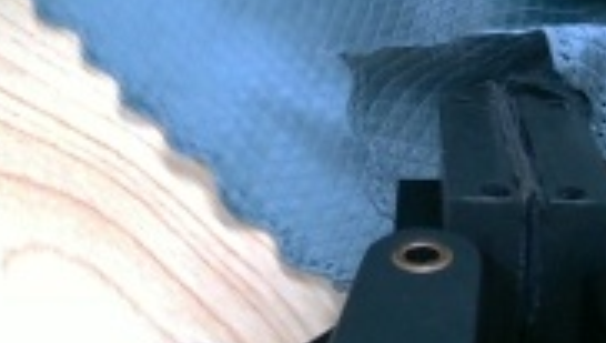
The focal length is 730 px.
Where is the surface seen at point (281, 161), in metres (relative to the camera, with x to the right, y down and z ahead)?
(-0.003, -0.002, 0.104)

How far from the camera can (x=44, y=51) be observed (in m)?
0.14

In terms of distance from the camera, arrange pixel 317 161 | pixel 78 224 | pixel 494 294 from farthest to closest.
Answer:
pixel 78 224 → pixel 317 161 → pixel 494 294

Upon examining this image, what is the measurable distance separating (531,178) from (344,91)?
0.130 feet

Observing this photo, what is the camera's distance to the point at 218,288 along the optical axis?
116mm

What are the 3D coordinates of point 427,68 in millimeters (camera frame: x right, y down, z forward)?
(18, -15, 100)

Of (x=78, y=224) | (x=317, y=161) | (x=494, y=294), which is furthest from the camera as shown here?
(x=78, y=224)

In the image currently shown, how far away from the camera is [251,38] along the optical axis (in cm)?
11.8

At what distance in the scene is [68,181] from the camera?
127 mm

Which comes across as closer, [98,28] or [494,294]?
[494,294]

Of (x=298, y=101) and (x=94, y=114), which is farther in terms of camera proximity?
(x=94, y=114)

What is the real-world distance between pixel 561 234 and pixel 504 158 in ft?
0.04

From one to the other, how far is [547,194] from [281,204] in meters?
0.04

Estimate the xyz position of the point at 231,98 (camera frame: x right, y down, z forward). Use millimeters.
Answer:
(-10, -11, 115)

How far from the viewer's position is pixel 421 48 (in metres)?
0.10

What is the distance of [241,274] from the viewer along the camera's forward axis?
117 millimetres

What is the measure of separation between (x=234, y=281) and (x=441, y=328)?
0.06 metres

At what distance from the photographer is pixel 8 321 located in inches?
4.67

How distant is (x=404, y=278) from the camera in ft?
0.22

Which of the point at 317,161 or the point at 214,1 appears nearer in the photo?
the point at 317,161

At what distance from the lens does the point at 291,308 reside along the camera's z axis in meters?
0.11

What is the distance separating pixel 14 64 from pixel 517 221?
0.326 ft

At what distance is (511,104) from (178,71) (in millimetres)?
63
